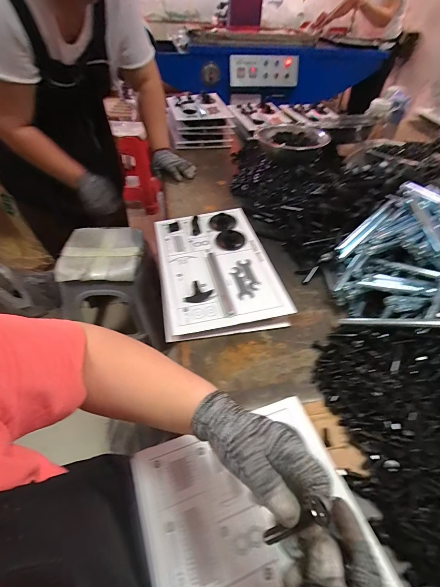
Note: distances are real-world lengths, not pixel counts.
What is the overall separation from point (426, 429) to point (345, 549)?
0.819 feet

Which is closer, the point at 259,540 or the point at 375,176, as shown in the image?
the point at 259,540

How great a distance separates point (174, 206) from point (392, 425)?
72.7cm

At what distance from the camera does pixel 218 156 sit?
1162mm

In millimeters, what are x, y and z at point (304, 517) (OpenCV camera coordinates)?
(61, 164, 213)

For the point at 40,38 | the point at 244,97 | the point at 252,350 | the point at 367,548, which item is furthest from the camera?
the point at 244,97

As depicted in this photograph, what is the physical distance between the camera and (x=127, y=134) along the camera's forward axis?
1.950 metres

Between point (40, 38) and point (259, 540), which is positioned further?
point (40, 38)

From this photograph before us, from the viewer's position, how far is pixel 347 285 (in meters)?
0.566

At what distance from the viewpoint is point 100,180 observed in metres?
0.916

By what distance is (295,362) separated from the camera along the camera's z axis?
49.8 centimetres

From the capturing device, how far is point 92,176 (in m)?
0.912

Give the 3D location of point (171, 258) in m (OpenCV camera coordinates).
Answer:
(-0.109, -0.078, 0.650)

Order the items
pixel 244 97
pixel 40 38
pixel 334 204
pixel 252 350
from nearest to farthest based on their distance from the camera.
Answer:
pixel 252 350 → pixel 334 204 → pixel 40 38 → pixel 244 97

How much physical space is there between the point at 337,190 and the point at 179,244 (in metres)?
0.403

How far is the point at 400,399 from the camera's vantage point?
41.1cm

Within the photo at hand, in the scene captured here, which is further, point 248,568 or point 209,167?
point 209,167

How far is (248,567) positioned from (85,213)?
1.461 m

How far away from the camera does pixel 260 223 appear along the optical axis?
805 mm

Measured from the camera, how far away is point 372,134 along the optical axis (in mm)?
1086

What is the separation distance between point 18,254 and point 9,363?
1980mm

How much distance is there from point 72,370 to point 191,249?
439mm

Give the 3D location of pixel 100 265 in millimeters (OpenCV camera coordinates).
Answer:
(-425, -98, 1033)
